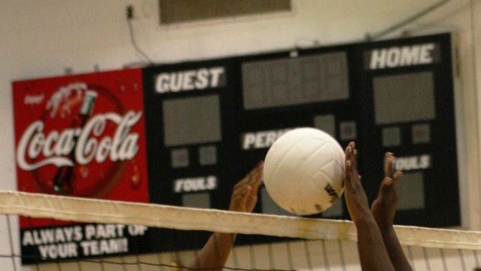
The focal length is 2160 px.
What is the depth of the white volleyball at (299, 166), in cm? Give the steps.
Edges: (303, 127), (303, 216)
Actual span ≈ 31.3 cm
Span in pixels = 216 - 127 = 89 px
Distance from the camera = focal length · actual span / span in pixels = 2160 · 31.3 / 89 = 759.6 cm
